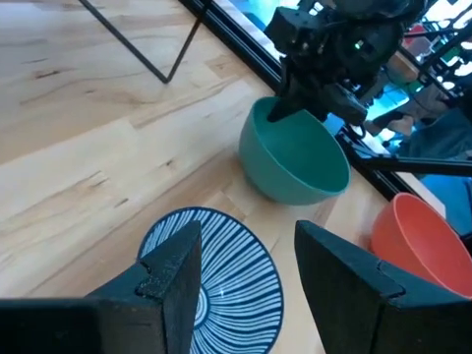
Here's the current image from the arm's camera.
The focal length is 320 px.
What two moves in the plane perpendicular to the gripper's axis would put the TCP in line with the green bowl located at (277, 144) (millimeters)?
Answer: Move 72 mm to the right and 53 mm down.
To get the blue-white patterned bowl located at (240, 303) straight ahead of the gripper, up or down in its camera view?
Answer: In the picture, down.
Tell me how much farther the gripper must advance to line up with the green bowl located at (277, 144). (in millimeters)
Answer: 354 mm along the approach axis.
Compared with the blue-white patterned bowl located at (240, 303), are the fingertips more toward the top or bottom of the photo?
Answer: The fingertips are nearer the top of the photo than the blue-white patterned bowl located at (240, 303).
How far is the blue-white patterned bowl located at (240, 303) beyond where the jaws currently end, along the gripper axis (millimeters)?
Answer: I'd say 119 mm.
